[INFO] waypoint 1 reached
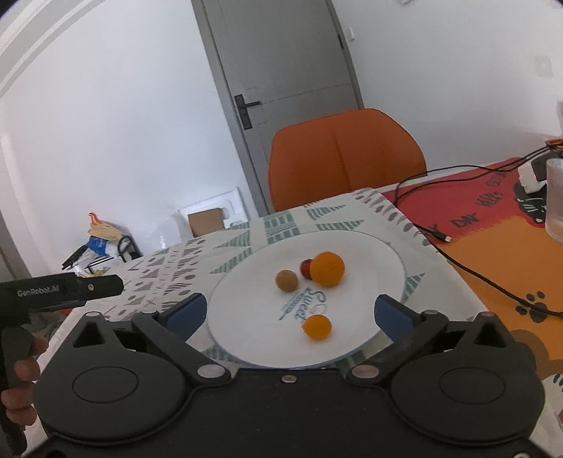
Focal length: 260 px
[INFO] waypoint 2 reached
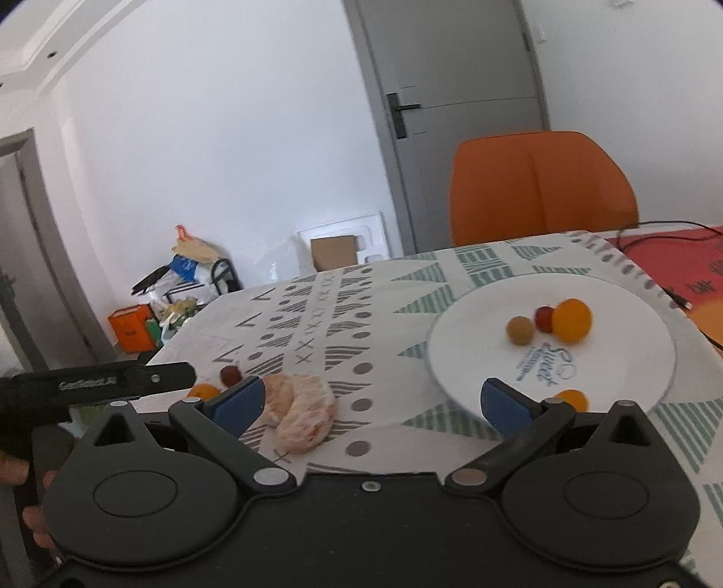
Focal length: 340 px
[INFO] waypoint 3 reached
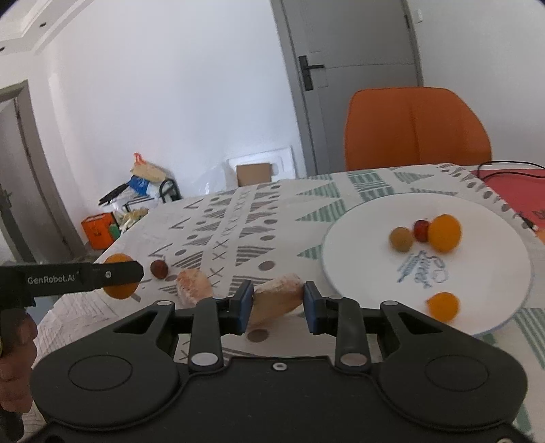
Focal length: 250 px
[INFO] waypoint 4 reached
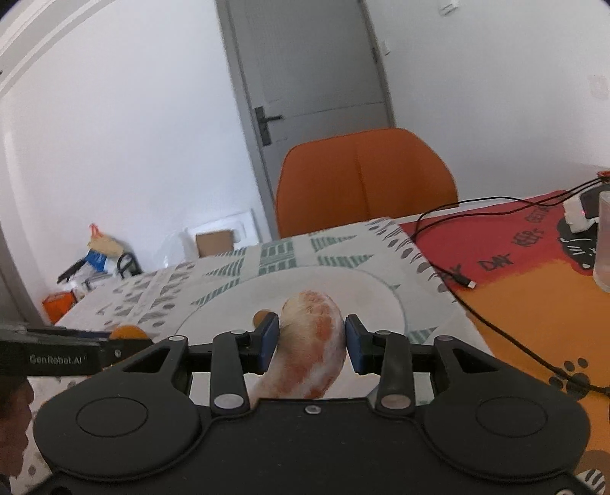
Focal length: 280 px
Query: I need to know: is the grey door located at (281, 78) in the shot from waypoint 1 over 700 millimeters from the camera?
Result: Yes.
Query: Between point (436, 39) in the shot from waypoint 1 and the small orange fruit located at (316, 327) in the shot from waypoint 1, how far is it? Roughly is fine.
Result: The distance is about 1008 millimeters.
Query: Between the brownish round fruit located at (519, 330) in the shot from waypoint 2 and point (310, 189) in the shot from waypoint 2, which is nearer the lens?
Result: It looks like the brownish round fruit located at (519, 330) in the shot from waypoint 2 is nearer.
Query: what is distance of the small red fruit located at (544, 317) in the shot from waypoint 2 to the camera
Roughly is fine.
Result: About 280 millimeters from the camera.
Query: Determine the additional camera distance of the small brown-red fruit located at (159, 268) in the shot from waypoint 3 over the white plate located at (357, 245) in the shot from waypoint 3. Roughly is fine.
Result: 47 millimeters, approximately.
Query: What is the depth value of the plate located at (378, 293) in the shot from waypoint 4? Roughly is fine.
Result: It's 246 millimeters away.
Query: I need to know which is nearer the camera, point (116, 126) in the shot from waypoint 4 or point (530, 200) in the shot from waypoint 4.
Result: That would be point (530, 200) in the shot from waypoint 4.
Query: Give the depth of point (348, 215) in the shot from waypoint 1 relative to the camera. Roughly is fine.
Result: The depth is 448 millimeters.
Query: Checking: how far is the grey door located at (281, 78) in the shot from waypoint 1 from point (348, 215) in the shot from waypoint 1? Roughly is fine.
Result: 1395 millimeters
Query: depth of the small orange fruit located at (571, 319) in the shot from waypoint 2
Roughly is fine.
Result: It's 253 millimeters away.
